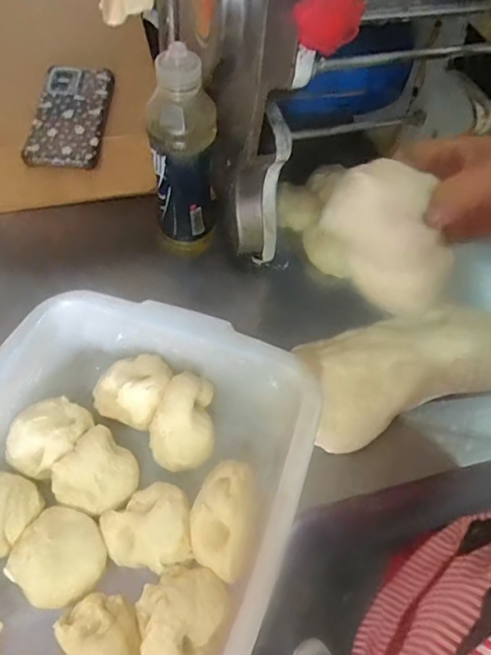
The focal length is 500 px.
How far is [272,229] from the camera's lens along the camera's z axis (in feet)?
1.823

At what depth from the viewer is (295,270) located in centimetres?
61.0

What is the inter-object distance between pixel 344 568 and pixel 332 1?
109.5cm

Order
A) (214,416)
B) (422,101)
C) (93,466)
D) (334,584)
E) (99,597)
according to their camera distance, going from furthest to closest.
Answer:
(334,584) > (422,101) > (214,416) > (93,466) > (99,597)

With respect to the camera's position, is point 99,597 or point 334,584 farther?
point 334,584

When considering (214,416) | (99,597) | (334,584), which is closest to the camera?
(99,597)

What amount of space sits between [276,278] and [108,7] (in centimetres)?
33.5

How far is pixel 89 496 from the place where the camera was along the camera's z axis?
1.380 feet

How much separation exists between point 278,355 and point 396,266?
0.130 meters

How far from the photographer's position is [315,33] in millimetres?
329

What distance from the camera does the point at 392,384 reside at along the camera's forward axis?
1.554ft

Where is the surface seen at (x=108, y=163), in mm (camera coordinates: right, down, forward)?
(-153, -183, 562)

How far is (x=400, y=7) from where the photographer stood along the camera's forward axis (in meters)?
0.406

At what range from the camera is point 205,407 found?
0.469 meters

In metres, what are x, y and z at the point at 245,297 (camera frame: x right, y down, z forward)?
(0.000, -0.036, 0.612)

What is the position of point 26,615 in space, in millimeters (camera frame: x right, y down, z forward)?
(-175, 231, 403)

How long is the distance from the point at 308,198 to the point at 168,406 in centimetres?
33.6

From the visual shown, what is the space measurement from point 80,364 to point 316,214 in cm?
33.1

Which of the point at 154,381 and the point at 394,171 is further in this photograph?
the point at 154,381

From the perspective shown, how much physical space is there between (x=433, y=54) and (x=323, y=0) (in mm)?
162

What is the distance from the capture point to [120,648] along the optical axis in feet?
1.142

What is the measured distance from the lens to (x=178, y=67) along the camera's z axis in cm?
43.2

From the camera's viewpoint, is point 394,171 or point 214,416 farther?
point 214,416
